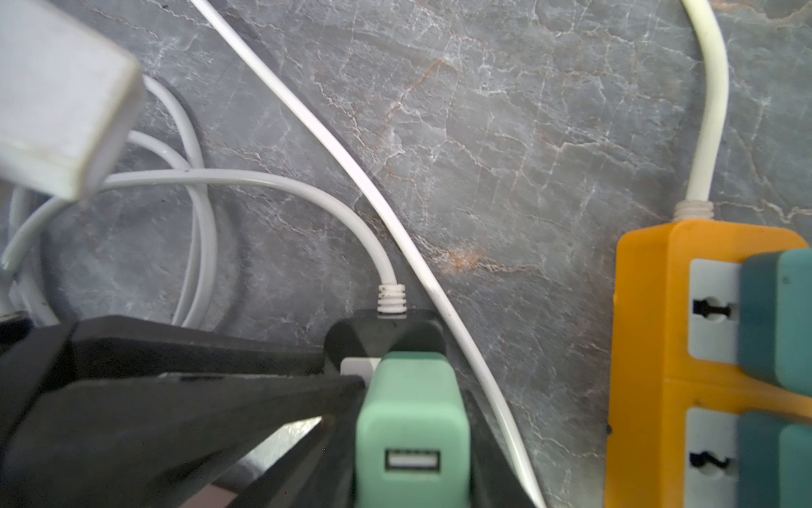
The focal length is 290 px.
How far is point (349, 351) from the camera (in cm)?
11.2
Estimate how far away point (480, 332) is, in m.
0.139
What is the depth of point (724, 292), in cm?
10.4
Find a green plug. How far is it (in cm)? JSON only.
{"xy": [412, 429], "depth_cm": 6.3}
